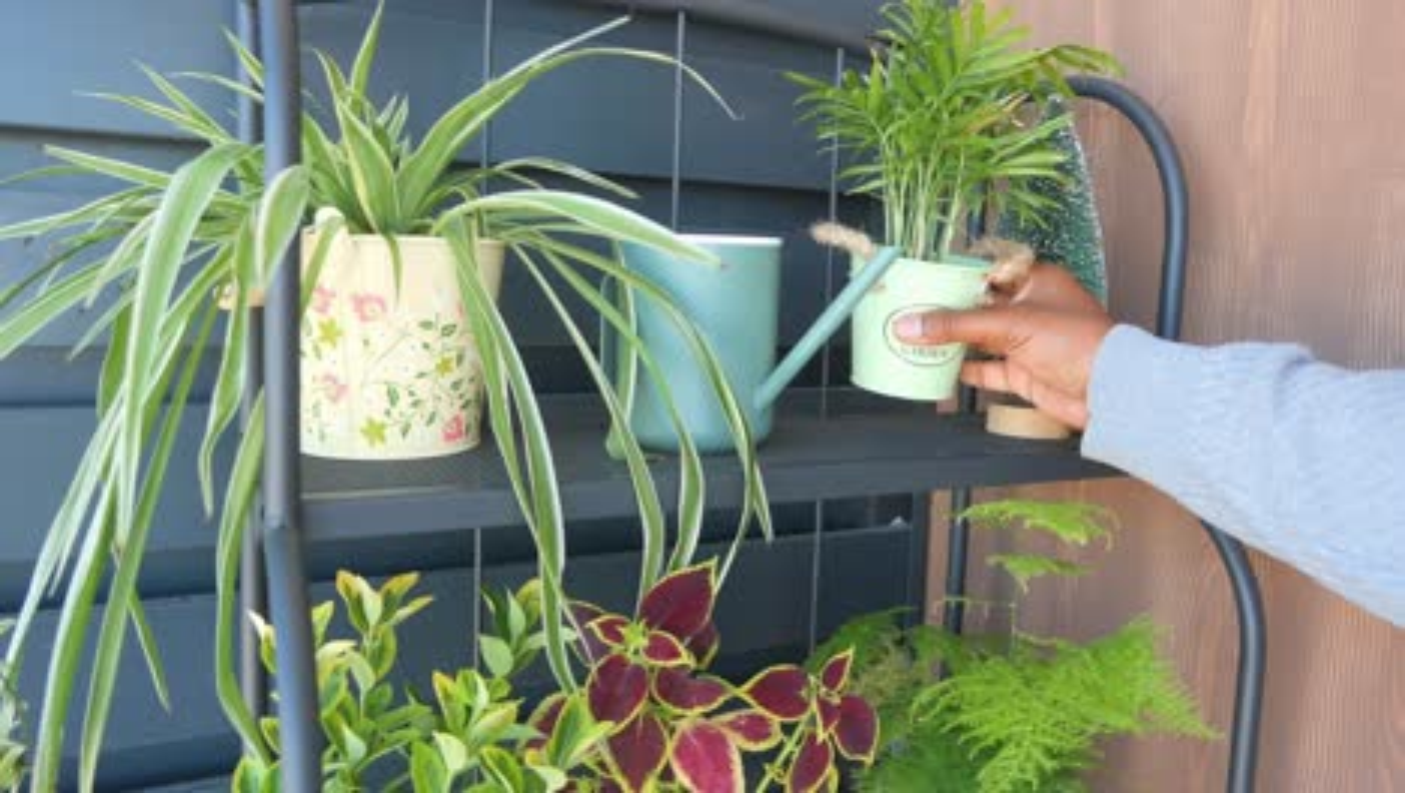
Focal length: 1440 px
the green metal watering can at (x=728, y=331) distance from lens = 0.934 m
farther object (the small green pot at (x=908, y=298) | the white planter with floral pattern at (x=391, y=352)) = the small green pot
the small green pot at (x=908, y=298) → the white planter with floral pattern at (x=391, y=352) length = 0.366 m
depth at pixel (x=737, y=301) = 0.935 m
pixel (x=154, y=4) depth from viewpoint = 1.124 m
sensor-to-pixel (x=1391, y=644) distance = 1.080 m
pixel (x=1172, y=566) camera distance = 1.232 m
